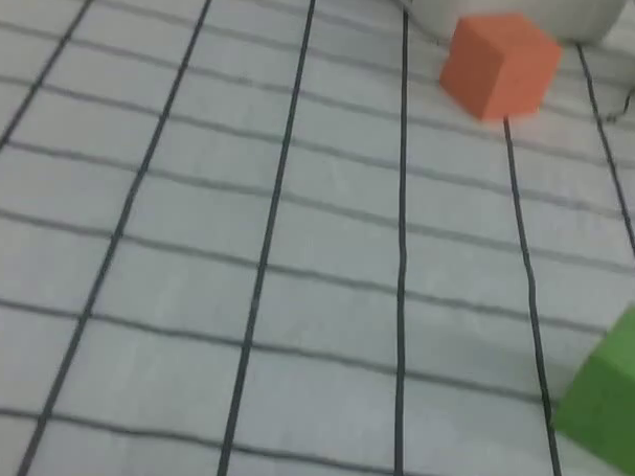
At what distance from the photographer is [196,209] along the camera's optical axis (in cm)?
32.7

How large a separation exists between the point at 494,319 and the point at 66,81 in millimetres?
187

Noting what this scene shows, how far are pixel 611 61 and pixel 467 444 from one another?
297 millimetres

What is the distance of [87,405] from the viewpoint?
0.826ft

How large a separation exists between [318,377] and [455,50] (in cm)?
19.9

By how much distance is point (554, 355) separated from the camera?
0.307 m

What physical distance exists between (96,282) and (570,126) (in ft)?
0.796

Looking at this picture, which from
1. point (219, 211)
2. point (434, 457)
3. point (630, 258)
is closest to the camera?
point (434, 457)

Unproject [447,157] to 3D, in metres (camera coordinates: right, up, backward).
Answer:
(0.053, 0.033, -0.389)

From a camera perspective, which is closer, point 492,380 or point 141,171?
point 492,380

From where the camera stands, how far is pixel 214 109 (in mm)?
379

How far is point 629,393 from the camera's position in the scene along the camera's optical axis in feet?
0.848

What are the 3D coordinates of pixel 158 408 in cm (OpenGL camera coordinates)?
(-4.3, -4.6, -25.6)

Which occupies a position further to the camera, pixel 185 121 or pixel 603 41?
pixel 603 41

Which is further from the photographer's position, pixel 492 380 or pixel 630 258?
pixel 630 258

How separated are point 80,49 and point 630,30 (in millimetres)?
309

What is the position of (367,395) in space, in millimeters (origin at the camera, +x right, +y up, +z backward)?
(15, -47, -275)

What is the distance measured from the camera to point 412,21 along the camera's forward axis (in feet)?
1.576

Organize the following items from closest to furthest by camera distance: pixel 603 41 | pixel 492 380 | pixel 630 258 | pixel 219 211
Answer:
pixel 492 380
pixel 219 211
pixel 630 258
pixel 603 41

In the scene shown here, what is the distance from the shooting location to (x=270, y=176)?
35.2 cm

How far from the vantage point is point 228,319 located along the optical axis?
0.289 m

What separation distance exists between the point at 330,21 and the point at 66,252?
0.215 m

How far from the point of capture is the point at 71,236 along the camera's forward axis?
0.303 m
